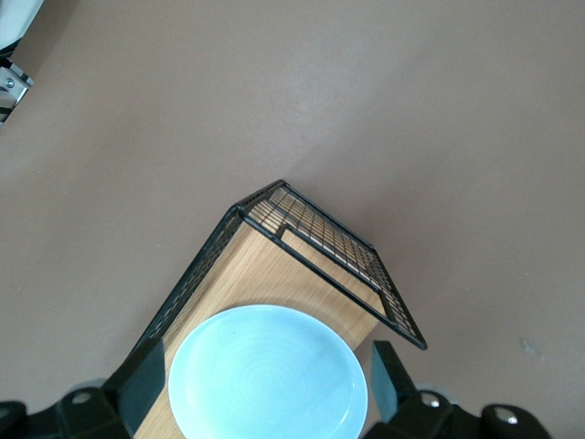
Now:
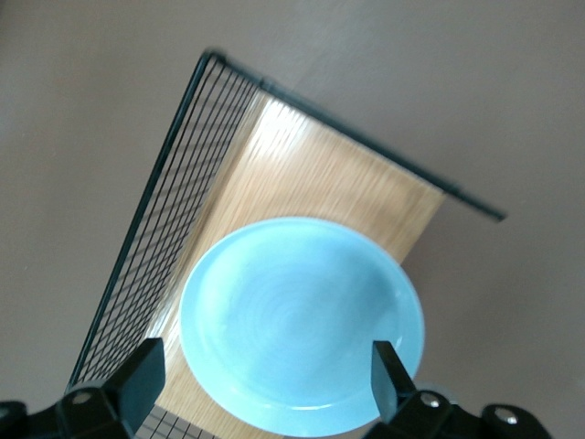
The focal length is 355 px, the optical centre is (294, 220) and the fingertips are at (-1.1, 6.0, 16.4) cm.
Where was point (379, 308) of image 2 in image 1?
[334, 381]
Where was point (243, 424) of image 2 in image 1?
out of view
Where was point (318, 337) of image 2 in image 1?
[283, 398]
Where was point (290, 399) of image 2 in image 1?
out of view
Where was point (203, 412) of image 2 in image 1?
out of view
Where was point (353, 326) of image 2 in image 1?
[313, 392]
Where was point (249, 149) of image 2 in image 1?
[246, 246]
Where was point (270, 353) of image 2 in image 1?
[242, 406]
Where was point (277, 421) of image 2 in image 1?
out of view
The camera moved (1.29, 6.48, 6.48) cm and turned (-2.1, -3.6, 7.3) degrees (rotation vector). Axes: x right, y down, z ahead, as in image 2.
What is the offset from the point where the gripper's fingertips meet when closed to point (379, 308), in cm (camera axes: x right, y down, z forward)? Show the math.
In image 1: (334, 381)
Lens distortion: small
Without the rotation = (334, 381) rotated by (2.1, 3.6, -7.3) degrees = (375, 360)
Disparity in y = 360 - 308 = 52 px
Pixels from centre = 360 - 220 = 140 px
Depth = (focal length * move down - pixels from centre * move ahead) / disparity = (355 * 6.48 - 140 * 6.48) / 52 = (2300.4 - 907.2) / 52 = 1393.2 / 52 = 26.8 cm
Right of the camera = (x - centre x) * depth / focal length = (379 - 294) * 26.8 / 355 = 6.4 cm
Down from the camera = (y - centre y) * depth / focal length = (308 - 220) * 26.8 / 355 = 6.6 cm
From the fingertips = (right, down, depth) - fingertips = (6.4, 6.6, 26.8) - (-1.1, 6.0, 16.4) = (7.5, 0.6, 10.4) cm
Between the fingers? no
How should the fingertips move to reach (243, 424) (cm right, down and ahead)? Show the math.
In image 1: out of view, so can't triangulate
Estimated depth: about 31.4 cm
Right of the camera: about -4.6 cm
Down from the camera: about 18.2 cm
From the fingertips = (right, down, depth) - fingertips = (-4.6, 18.2, 31.4) - (-1.1, 6.0, 16.4) = (-3.5, 12.2, 15.0) cm
Between the fingers? no
